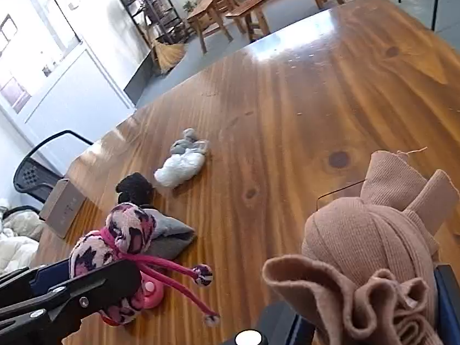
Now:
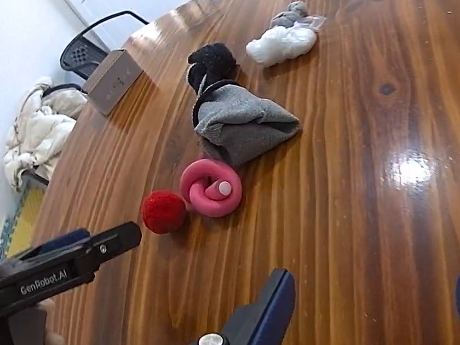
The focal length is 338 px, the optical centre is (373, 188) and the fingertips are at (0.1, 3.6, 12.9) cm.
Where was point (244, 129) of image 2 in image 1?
[156, 242]
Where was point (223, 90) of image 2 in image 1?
[142, 213]
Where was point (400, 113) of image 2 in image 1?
[259, 210]
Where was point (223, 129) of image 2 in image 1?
[143, 244]
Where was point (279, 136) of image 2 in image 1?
[182, 243]
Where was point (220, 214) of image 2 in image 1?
[151, 306]
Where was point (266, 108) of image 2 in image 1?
[168, 224]
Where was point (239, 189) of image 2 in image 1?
[161, 287]
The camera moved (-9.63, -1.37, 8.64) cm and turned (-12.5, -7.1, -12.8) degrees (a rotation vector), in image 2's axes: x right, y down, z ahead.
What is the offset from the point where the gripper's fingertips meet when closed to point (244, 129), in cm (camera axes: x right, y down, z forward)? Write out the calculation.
In image 1: (156, 242)
Lens distortion: too large to triangulate
Estimated depth ≈ 25.9 cm
Right of the camera ≈ -10.6 cm
Down from the camera ≈ -4.8 cm
Offset = (right, down, depth) - fingertips = (-10.6, -4.8, 25.9) - (0.1, 3.6, 12.9) = (-10.7, -8.4, 13.0) cm
Between the fingers? no
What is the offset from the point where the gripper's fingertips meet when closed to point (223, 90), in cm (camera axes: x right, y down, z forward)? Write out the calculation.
In image 1: (142, 213)
Lens distortion: too large to triangulate
Estimated depth ≈ 29.2 cm
Right of the camera ≈ -14.4 cm
Down from the camera ≈ -9.5 cm
Offset = (right, down, depth) - fingertips = (-14.4, -9.5, 29.2) - (0.1, 3.6, 12.9) = (-14.5, -13.1, 16.3) cm
Between the fingers? no
